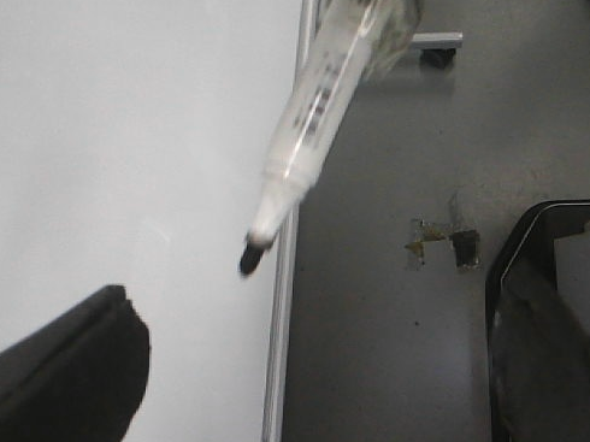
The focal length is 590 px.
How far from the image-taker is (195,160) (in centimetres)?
40.4

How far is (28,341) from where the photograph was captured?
0.085m

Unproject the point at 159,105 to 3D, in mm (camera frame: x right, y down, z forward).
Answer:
(-88, -75, 387)

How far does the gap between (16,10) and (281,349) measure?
279 millimetres

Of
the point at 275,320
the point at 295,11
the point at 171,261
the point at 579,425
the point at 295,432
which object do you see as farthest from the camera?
the point at 295,432

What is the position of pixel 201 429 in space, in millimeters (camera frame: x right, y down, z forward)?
(-60, 134, 392)

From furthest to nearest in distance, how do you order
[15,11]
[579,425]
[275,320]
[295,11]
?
[295,11] → [275,320] → [15,11] → [579,425]

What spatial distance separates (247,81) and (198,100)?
5.1cm

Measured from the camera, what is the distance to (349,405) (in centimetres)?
107.2

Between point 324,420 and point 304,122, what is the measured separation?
101.2 centimetres

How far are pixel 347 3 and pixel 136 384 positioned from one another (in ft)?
0.328

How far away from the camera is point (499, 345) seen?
104 mm

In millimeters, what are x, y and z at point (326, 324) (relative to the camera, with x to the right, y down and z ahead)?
(60, 193, 1110)

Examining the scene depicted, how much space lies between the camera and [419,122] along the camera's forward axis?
1.159 meters

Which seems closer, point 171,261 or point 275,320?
point 171,261

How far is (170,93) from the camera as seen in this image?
15.50 inches

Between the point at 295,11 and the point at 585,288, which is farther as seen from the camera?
the point at 585,288

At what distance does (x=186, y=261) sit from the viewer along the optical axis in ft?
1.289

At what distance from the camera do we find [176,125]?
1.296ft

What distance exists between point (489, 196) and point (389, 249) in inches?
8.34

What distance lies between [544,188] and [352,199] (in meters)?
0.358

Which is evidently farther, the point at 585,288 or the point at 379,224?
the point at 379,224

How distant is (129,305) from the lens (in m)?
0.103
